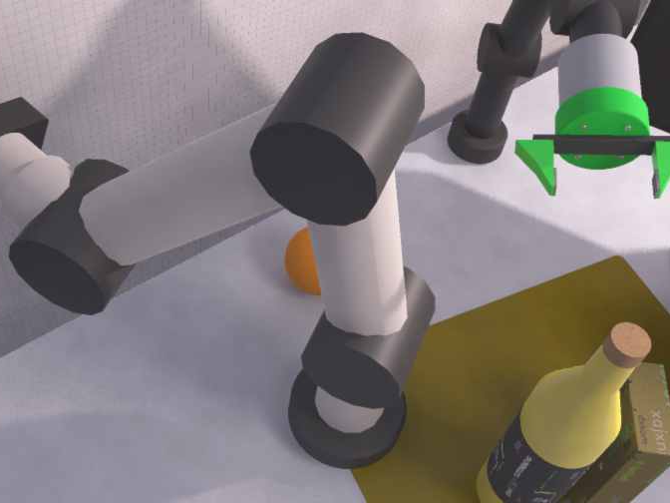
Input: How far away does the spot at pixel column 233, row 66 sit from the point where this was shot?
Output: 1021mm
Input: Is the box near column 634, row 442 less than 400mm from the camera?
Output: No
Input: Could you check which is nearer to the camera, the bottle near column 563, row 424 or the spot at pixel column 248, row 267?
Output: The bottle near column 563, row 424
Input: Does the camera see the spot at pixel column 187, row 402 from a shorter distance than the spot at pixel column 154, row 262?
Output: Yes
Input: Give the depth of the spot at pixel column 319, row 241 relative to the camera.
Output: 646mm
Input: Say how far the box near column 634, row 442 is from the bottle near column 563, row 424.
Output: 89mm
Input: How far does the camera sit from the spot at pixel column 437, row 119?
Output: 1463mm
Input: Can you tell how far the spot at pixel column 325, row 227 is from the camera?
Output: 626mm
